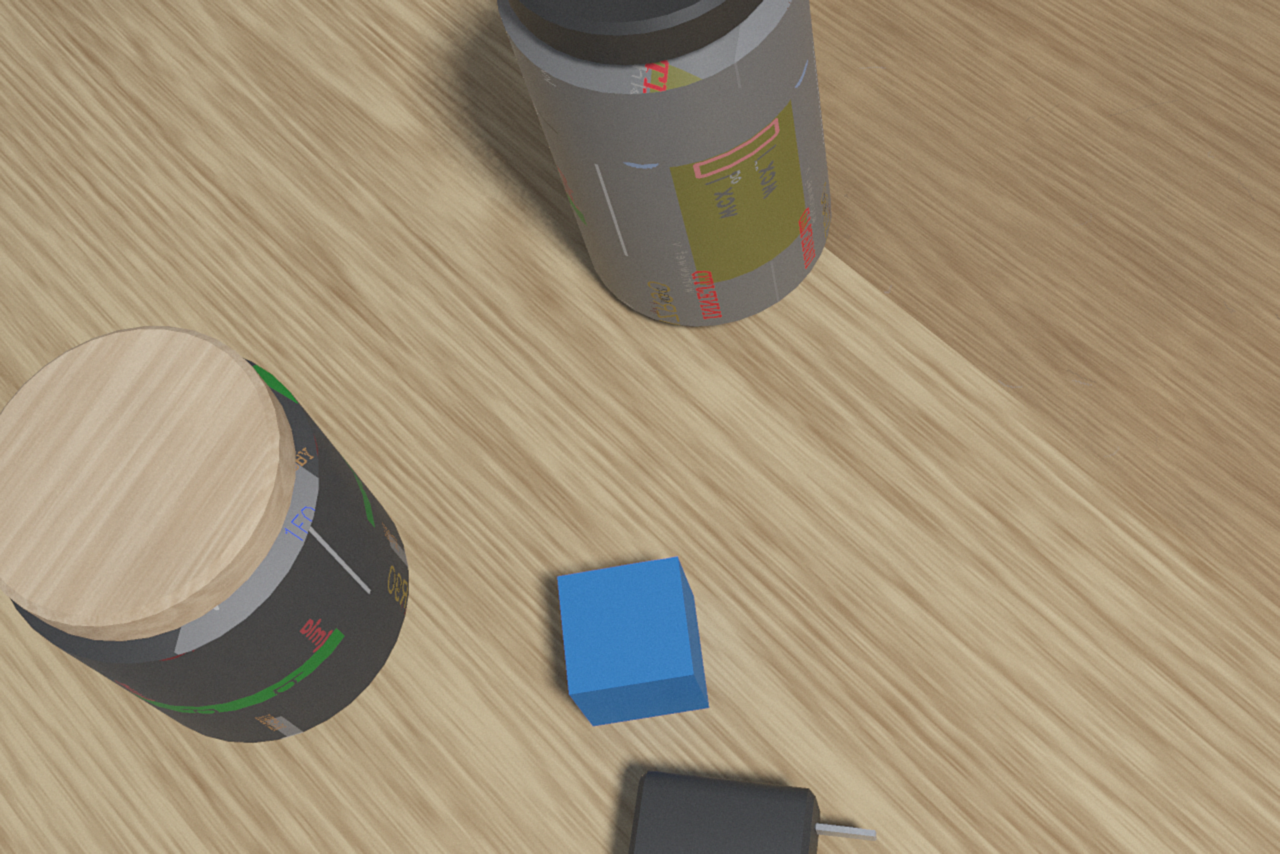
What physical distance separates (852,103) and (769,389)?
10.3 cm

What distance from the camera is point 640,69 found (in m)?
0.386

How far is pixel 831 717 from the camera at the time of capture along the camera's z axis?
0.443 meters

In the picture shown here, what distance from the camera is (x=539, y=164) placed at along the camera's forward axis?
533 millimetres

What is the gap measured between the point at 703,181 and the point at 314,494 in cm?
12.5

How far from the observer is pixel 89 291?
0.541 meters

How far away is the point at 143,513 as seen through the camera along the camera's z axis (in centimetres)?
38.5

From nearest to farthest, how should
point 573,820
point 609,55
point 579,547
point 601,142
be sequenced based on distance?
point 609,55 → point 601,142 → point 573,820 → point 579,547

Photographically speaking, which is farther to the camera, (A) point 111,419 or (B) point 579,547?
(B) point 579,547

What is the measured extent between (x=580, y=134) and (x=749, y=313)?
0.097m

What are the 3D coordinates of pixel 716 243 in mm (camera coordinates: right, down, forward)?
(21, -50, 451)

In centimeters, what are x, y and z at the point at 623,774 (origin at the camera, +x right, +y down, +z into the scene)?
(-0.4, 9.3, 44.6)

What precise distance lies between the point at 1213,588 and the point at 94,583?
28.4 centimetres

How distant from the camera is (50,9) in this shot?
1.956 ft

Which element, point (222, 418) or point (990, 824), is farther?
point (990, 824)

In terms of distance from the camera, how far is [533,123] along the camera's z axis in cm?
54.0

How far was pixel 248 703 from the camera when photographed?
43.0 centimetres
